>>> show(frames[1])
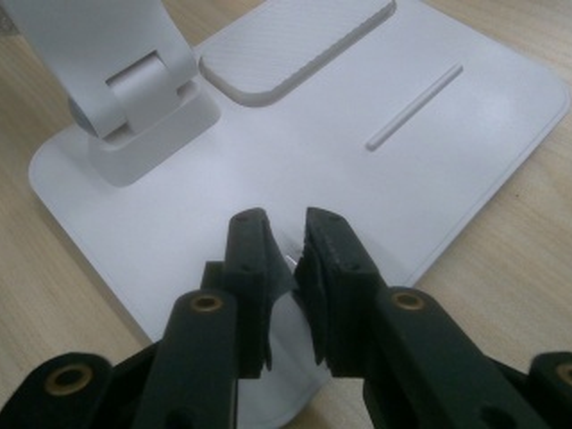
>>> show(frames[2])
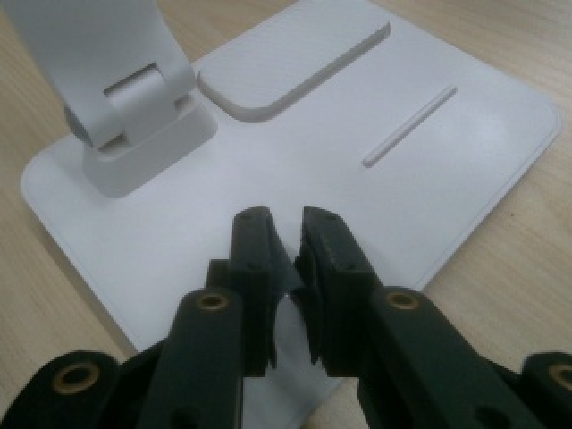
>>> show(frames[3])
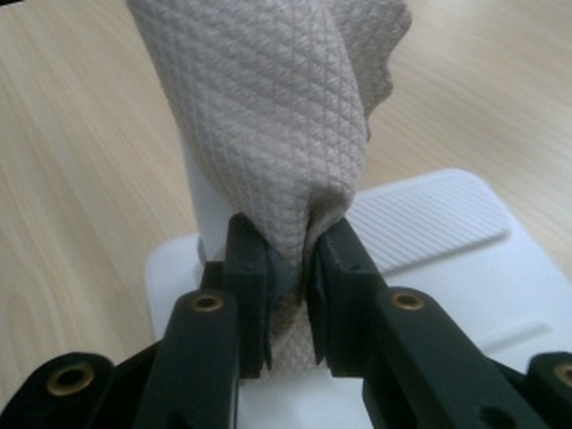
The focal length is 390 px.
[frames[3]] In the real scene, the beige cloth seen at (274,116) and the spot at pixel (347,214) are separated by 4.1 inches, point to point.
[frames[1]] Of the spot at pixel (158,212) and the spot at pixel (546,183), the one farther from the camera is the spot at pixel (546,183).
